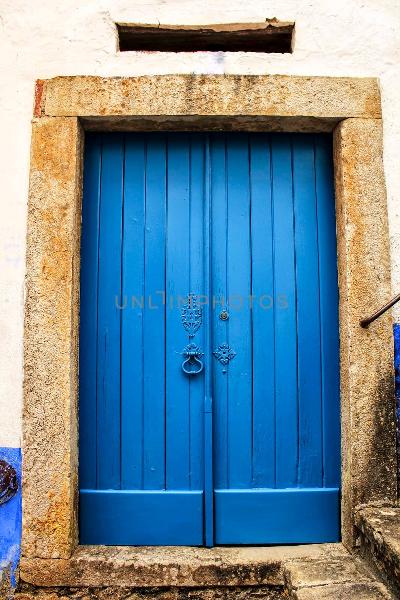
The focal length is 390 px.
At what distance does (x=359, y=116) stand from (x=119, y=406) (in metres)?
2.12

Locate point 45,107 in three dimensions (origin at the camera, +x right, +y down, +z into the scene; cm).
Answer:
(-86, -108, 216)

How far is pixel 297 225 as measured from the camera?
2299 millimetres

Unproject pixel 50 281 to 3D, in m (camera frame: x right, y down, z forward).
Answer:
(-0.81, -0.10, 2.10)

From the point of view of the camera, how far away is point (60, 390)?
2.06 meters

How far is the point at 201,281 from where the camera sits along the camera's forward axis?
7.44ft

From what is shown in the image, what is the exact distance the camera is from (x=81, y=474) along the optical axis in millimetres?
2203

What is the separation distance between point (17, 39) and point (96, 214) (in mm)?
1060

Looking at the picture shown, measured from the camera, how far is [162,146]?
7.64 ft

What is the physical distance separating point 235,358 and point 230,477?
674 mm

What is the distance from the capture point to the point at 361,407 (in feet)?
6.79

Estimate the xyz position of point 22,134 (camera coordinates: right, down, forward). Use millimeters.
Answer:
(-996, -927, 2172)

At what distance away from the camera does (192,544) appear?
2152mm

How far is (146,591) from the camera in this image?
78.5 inches

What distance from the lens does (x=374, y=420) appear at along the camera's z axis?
2.07 metres

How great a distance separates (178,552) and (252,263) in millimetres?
1642

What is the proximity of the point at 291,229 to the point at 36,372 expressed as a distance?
1642mm

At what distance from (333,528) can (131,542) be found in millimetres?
1121
